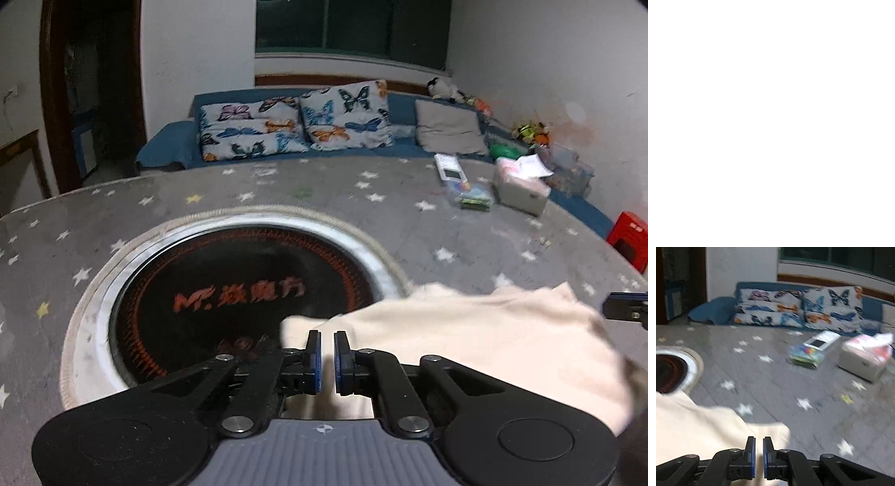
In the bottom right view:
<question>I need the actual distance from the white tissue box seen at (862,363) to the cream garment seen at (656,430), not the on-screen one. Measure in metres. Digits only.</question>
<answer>0.369</answer>
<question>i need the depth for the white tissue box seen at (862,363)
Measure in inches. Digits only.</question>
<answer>14.6</answer>
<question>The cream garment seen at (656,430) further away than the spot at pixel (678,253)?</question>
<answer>No.</answer>
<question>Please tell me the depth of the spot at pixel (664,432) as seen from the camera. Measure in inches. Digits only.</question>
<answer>7.7</answer>
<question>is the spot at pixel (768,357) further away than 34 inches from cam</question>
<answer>No.</answer>
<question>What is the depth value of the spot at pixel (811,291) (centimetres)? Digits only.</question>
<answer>189.2</answer>
